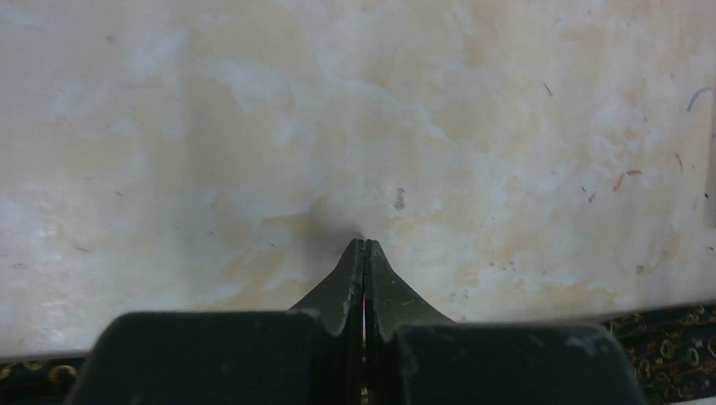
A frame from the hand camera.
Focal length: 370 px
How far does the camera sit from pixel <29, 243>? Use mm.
120 millimetres.
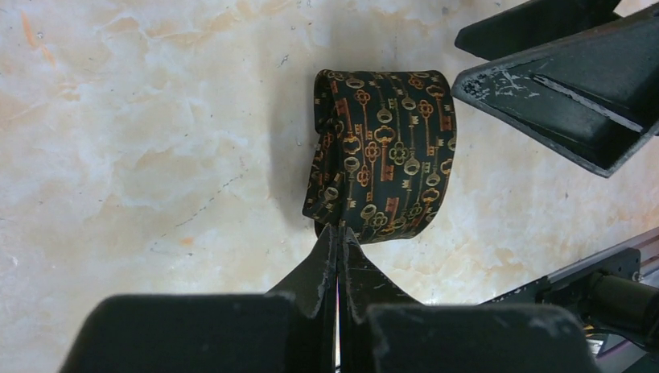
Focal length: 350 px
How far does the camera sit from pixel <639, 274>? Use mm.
440 millimetres.
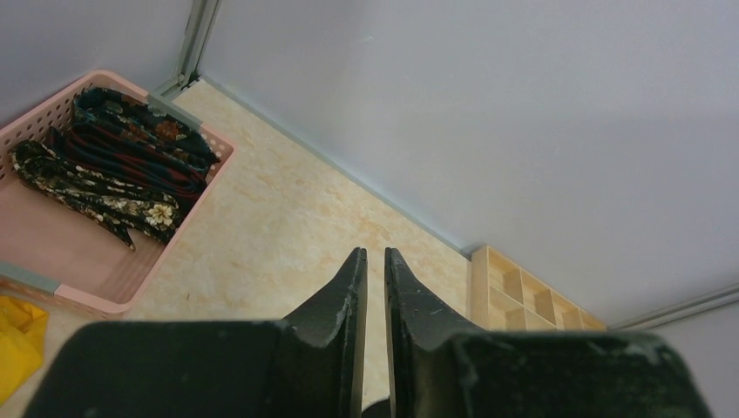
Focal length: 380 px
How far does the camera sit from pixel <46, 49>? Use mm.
412 millimetres.
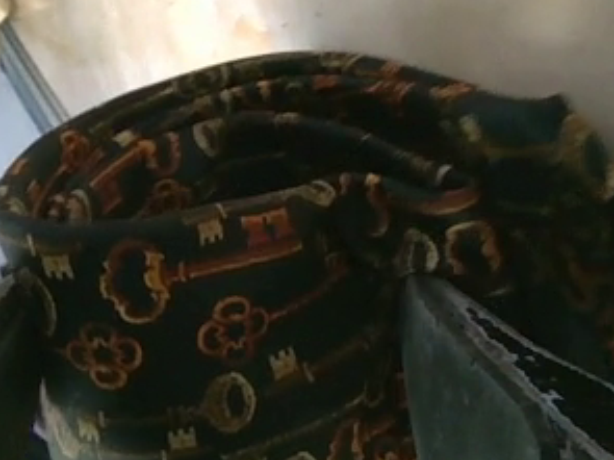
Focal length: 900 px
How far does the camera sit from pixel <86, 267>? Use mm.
123 millimetres.
